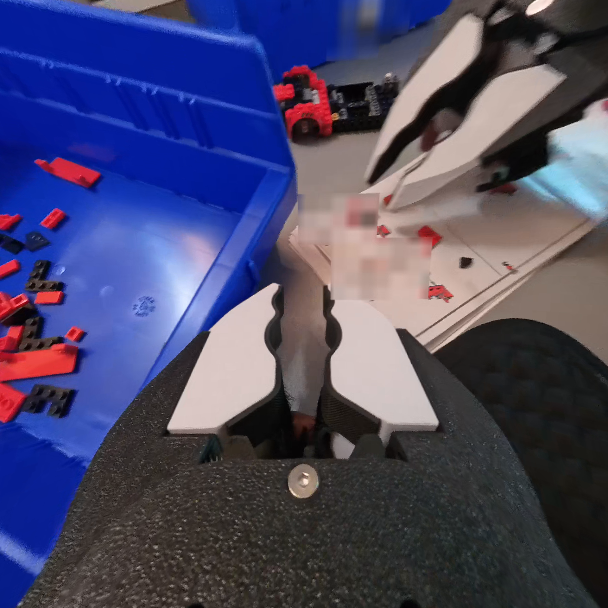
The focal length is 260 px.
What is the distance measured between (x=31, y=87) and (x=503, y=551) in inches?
11.93

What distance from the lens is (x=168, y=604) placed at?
0.121 feet

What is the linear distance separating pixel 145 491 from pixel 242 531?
0.91 inches

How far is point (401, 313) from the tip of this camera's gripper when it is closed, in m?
0.073

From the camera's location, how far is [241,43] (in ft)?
0.332

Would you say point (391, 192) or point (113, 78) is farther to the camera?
point (391, 192)

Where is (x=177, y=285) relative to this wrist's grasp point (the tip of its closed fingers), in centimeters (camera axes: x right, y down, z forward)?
(-8.9, -0.4, 3.6)

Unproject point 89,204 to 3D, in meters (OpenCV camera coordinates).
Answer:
(-0.174, -0.081, 0.207)

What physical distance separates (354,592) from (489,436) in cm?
4.5

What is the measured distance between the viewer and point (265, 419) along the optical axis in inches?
2.80

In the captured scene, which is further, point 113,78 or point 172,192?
point 172,192

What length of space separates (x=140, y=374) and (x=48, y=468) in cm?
5.7

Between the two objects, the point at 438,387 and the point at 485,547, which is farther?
the point at 438,387

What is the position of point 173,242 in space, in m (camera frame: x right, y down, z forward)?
(-0.098, -0.047, 0.193)

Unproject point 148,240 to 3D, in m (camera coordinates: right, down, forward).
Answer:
(-0.119, -0.049, 0.194)

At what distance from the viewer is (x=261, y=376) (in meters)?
0.076

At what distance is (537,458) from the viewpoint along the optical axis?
12.4cm

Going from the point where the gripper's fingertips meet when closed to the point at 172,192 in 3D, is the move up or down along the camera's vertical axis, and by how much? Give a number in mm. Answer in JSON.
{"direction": "up", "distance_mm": 82}

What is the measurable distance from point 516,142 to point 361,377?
0.148 meters

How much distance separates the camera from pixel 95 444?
5.77 inches

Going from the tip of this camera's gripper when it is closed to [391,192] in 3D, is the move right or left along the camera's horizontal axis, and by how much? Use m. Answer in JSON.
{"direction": "right", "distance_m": 0.073}

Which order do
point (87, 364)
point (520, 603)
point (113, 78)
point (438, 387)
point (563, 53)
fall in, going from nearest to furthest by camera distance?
point (520, 603)
point (438, 387)
point (563, 53)
point (113, 78)
point (87, 364)

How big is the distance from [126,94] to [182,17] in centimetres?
33.6

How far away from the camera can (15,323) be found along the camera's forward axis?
172mm

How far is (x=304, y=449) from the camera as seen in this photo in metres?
0.143

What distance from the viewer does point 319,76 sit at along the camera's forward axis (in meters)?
0.279

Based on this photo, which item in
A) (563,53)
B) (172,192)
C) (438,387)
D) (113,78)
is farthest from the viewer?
(172,192)
